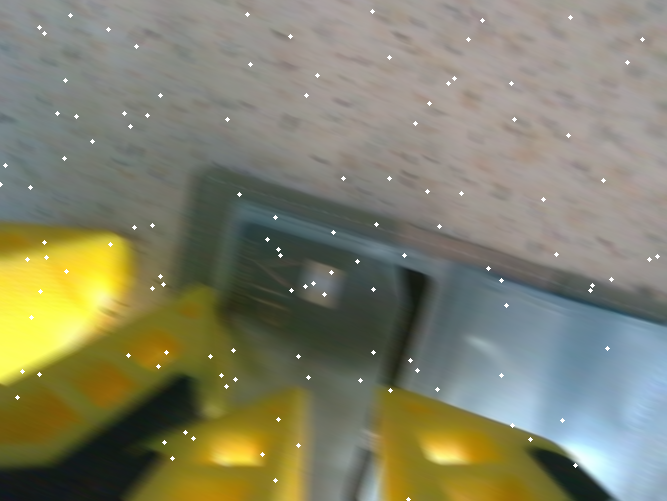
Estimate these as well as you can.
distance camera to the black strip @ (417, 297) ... 4.3 in
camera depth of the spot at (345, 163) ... 4.3 in
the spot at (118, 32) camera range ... 4.4 in
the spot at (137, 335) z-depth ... 3.4 in
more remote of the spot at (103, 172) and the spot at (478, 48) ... the spot at (103, 172)
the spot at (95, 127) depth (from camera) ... 4.6 in
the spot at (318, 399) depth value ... 4.5 in
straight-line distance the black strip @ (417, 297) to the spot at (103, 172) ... 3.9 in
